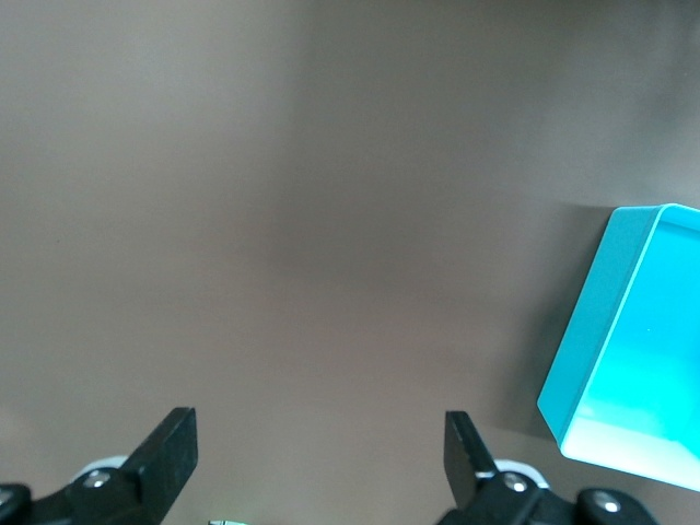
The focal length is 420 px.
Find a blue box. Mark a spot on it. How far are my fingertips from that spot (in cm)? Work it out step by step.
Where the fingertips would meet: at (324, 418), depth ~ 16.4 cm
Blue box: at (618, 404), depth ~ 60.8 cm
Forward = object depth - fingertip depth = 60.8 - 16.4 = 44.4 cm
Right of the fingertips ~ 39.6 cm
Down from the fingertips ~ 14.3 cm
Distance = sqrt(forward**2 + right**2 + down**2) = sqrt(44.4**2 + 39.6**2 + 14.3**2) = 61.2 cm
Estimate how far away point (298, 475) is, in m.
0.64
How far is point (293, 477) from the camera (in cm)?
63.9
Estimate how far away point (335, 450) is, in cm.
62.7
